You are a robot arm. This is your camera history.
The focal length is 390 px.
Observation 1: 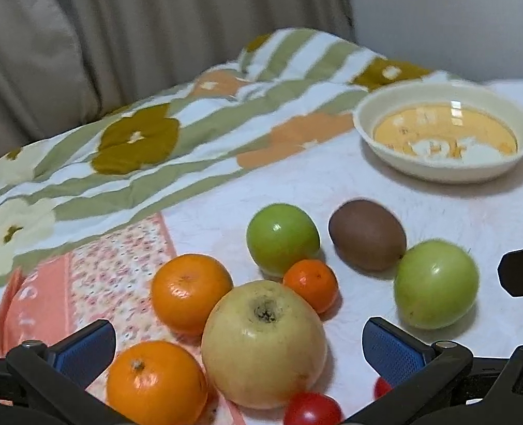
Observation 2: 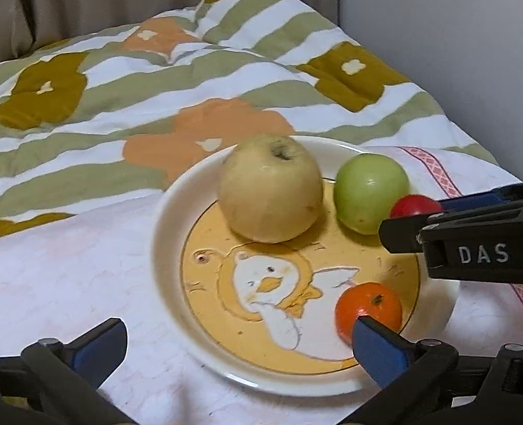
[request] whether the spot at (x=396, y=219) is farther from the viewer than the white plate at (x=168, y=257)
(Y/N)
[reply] N
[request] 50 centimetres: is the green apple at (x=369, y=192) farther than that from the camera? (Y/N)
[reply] N
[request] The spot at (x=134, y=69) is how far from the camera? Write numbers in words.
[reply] seventy-two centimetres
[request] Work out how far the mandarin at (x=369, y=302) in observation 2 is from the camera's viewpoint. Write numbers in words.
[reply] twenty centimetres
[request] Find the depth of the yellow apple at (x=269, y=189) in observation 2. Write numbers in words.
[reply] twenty-three centimetres
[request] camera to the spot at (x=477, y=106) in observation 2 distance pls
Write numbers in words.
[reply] eighty-one centimetres
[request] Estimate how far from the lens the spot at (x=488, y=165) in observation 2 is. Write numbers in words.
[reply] thirty-two centimetres
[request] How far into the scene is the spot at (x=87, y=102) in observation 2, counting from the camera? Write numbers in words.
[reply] seventy centimetres
